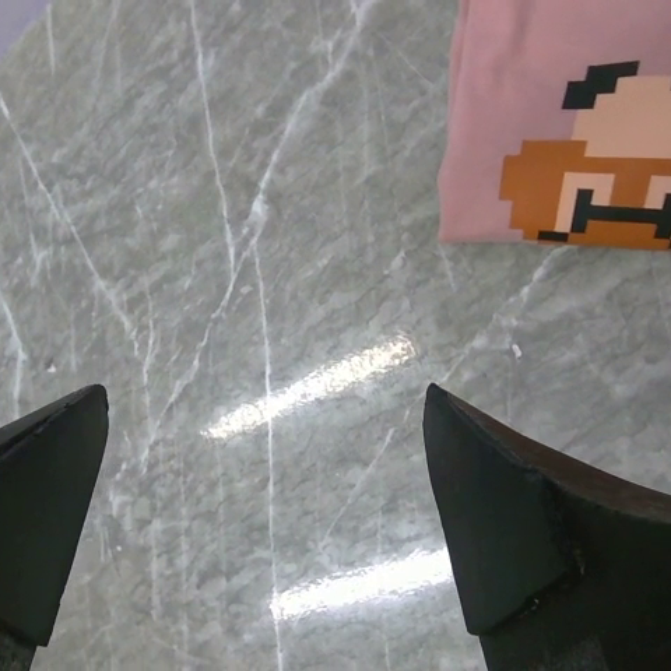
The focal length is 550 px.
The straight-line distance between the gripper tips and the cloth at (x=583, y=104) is 0.212 m.
